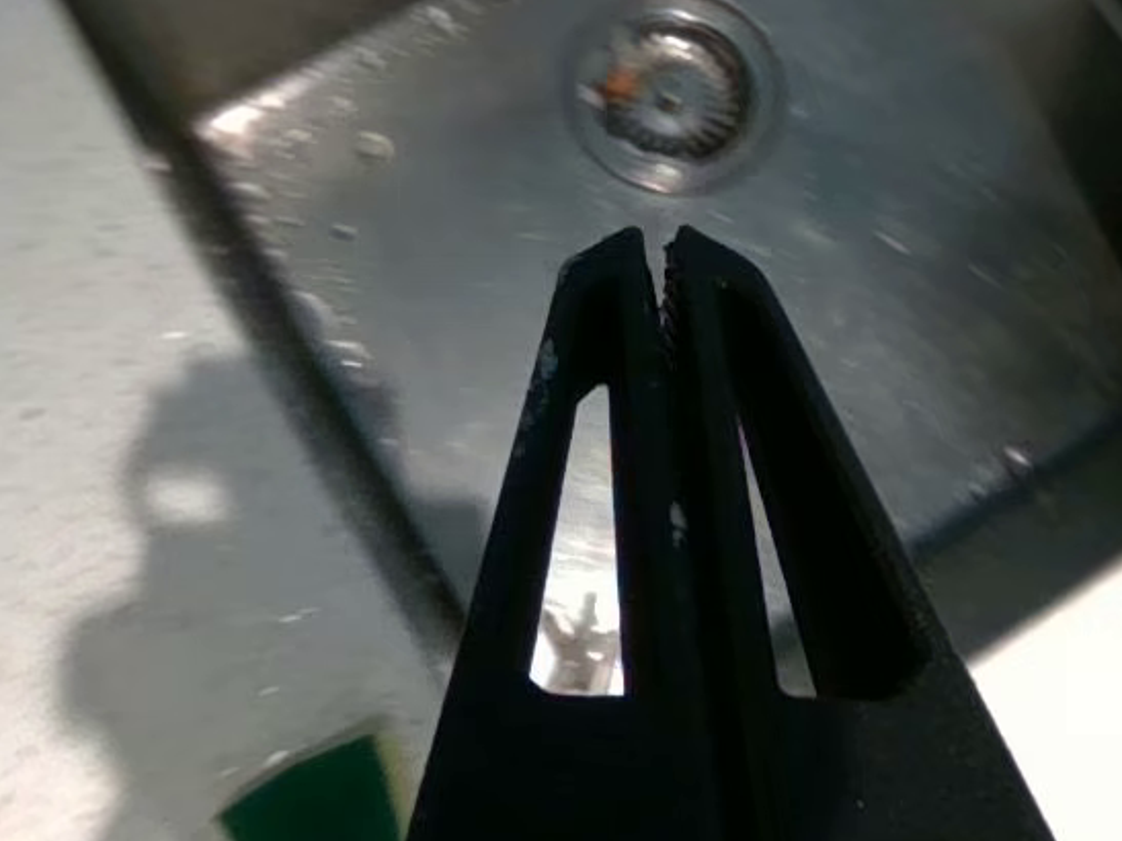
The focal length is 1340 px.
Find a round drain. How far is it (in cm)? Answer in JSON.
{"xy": [673, 85], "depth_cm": 72.8}
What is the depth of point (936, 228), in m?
0.715
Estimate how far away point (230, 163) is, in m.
0.700
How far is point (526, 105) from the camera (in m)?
0.722
